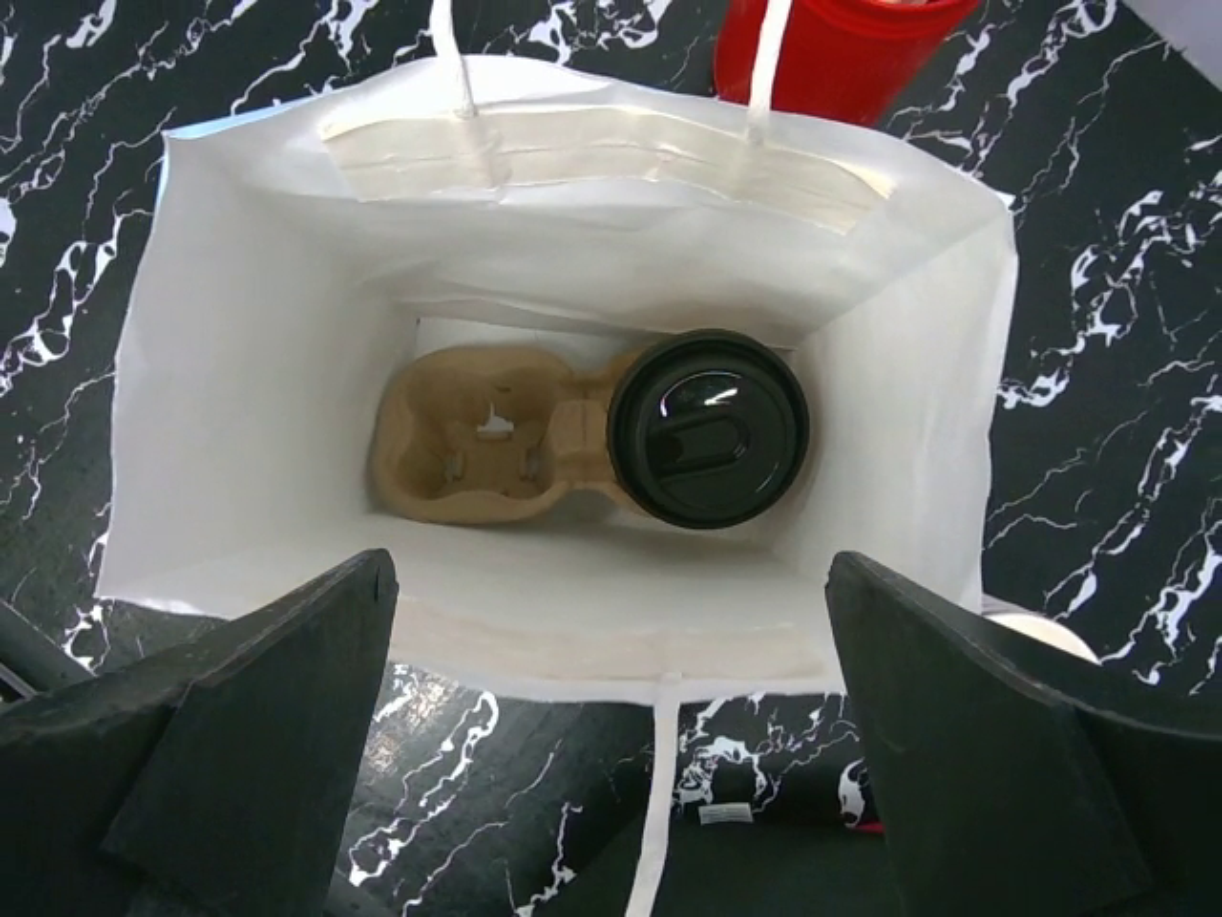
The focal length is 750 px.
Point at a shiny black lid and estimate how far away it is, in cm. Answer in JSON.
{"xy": [707, 419], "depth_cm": 31.7}
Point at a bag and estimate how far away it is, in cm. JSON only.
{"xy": [447, 201], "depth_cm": 23.1}
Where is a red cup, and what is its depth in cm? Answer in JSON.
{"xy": [850, 52], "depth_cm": 32.0}
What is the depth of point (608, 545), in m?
0.363
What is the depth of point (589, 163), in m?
0.215
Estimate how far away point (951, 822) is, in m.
0.095
